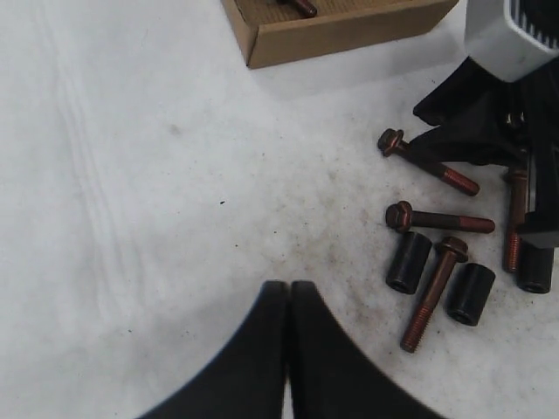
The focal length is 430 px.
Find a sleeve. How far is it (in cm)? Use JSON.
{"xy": [410, 263], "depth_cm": 25.3}
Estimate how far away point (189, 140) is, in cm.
26.4
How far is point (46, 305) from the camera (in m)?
0.219
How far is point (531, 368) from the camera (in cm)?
26.3
